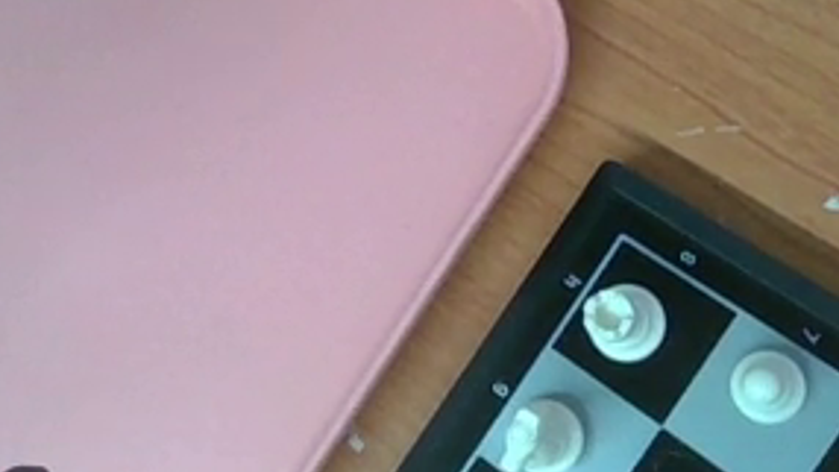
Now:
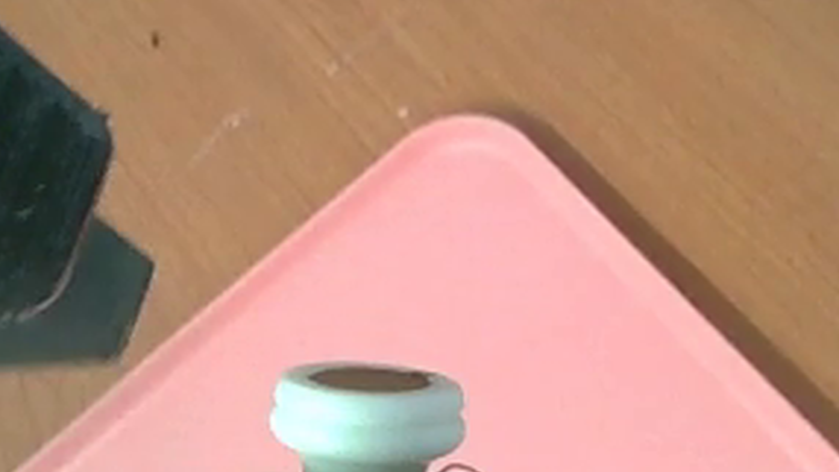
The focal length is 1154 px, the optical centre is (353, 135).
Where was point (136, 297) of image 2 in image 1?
moved
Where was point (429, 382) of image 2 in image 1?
moved
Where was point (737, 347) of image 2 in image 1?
out of view
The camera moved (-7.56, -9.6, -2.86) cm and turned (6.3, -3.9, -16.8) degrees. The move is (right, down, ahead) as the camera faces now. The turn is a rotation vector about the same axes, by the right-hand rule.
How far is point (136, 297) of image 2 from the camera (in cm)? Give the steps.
In image 1: it moved, so can't triangulate
Estimated depth: about 15.3 cm
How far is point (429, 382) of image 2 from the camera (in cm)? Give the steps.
In image 1: it moved, so can't triangulate
Estimated depth: about 9.2 cm
